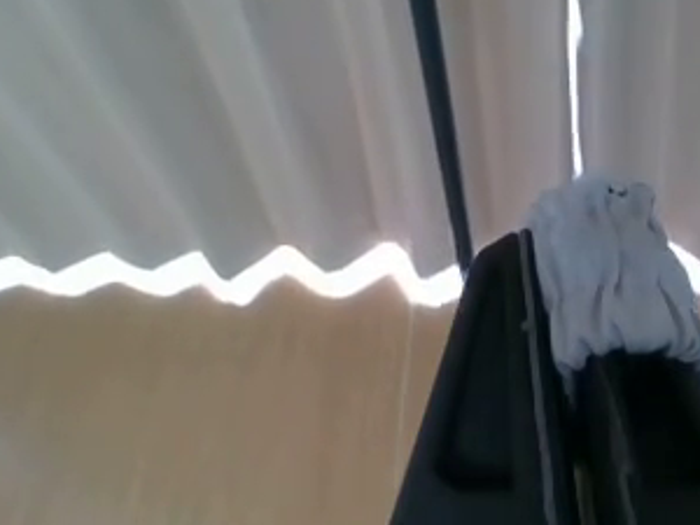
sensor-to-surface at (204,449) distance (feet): 3.9
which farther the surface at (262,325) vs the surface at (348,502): surface at (262,325)
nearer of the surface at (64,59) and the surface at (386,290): surface at (64,59)
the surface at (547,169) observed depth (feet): 3.6
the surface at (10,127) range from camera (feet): 4.0
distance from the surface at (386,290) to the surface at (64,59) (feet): 1.9
